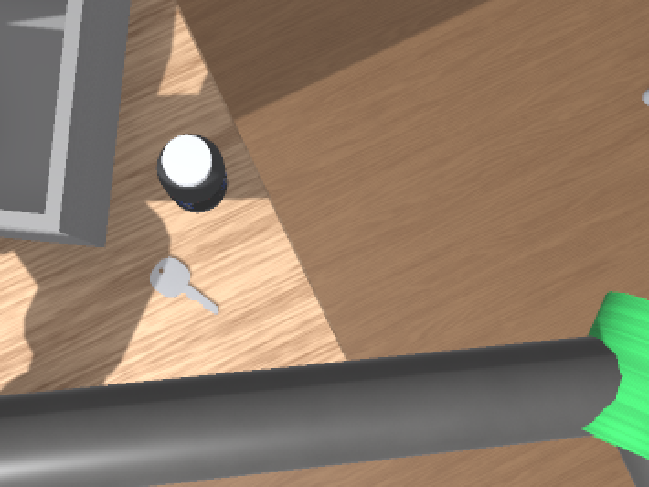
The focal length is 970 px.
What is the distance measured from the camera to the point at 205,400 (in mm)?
457

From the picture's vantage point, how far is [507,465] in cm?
166.1

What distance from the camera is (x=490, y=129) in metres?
1.692

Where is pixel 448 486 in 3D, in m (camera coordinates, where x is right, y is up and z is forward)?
(0.211, -0.411, 1.652)

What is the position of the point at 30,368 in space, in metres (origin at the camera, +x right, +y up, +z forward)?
(-0.211, -0.090, 0.690)

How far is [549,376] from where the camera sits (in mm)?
481

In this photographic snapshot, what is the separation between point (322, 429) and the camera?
1.510 feet

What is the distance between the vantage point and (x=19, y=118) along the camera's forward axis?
69.7cm

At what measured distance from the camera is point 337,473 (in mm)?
1639

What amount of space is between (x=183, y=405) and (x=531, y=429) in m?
0.170

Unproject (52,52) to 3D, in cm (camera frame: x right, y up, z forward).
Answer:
(-19.7, 13.8, 70.1)

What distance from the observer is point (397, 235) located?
5.478 ft

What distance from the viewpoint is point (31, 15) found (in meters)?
0.702
